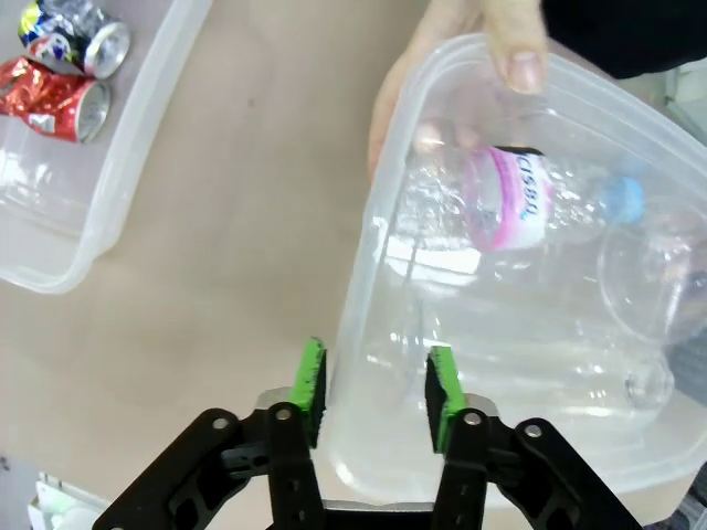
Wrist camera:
**Question:** The surface at column 44, row 126 is how far from the camera in inches?
**Answer:** About 9.1 in from the camera.

**Question:** i need the depth for the surface at column 181, row 257
(in inches)
**Answer:** About 12.3 in.

**Question:** Now find how far the surface at column 173, row 231 is from the surface at column 231, row 76. (in inches)
**Answer:** Roughly 5.4 in in a straight line.

**Question:** Judging from the image, how far is the surface at column 44, row 126 from the surface at column 181, row 257 in inches?
**Answer:** Around 6.4 in.

**Question:** For this image, is the camera closer to the surface at column 120, row 435 or not, when compared with the surface at column 46, row 162? Return a boolean.
**Answer:** False

**Question:** i need the depth for the surface at column 231, row 76
(in inches)
**Answer:** I'd say 11.6 in.

**Question:** How far away from the viewer does the surface at column 143, row 292 sit in inches?
**Answer:** The depth is 12.3 in.

